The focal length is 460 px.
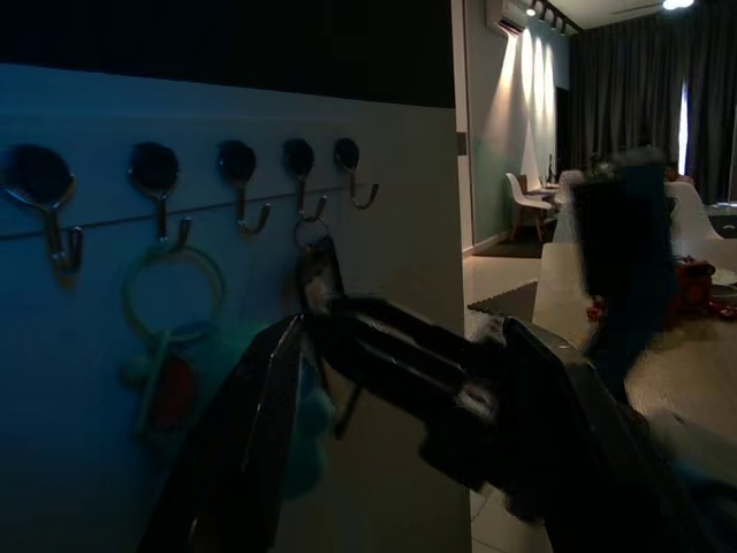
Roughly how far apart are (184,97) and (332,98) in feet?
0.337

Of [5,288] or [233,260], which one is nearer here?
[5,288]

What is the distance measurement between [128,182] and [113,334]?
5.7 cm

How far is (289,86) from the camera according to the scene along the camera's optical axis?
0.248 meters

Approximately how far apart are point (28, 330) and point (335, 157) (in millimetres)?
183

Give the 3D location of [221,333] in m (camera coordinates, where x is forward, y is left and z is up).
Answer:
(0.185, 0.059, -0.021)

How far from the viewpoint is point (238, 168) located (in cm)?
21.6

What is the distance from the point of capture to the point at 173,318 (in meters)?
0.187

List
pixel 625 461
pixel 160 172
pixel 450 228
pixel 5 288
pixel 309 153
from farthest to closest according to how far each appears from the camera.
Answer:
pixel 450 228 > pixel 309 153 > pixel 160 172 > pixel 5 288 > pixel 625 461

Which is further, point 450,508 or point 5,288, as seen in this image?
point 450,508

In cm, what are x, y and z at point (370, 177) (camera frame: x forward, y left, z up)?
(30.8, 0.0, 6.8)

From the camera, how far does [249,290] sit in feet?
0.725

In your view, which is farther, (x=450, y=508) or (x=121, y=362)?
(x=450, y=508)

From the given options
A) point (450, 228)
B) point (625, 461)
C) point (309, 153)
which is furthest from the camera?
point (450, 228)

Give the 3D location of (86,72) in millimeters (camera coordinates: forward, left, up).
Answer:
(164, 102, 75)

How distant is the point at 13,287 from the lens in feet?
0.465

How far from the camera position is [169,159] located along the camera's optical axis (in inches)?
7.34

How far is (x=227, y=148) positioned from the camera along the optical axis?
8.33 inches

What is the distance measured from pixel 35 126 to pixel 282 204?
0.113 metres

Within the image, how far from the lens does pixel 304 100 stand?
0.257 meters

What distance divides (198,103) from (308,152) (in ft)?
0.225

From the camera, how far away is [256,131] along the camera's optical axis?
0.748 ft
